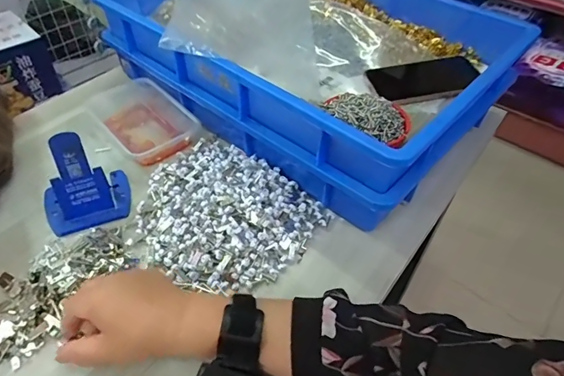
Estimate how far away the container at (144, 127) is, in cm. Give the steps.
Opposite edges: (115, 87), (174, 154)
Real size ≈ 13.6 cm
Size in the image = √((174 − 115)² + (154 − 87)²) = 89 px
Focal length ≈ 410 px
Depth = focal length × real size / size in the image = 410 × 13.6 / 89 = 62.7 cm
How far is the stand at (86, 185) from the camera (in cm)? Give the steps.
Opposite edges: (71, 131), (71, 234)
Real size ≈ 12.2 cm
Size in the image = 234 − 131 = 103 px
Depth = focal length × real size / size in the image = 410 × 12.2 / 103 = 48.6 cm
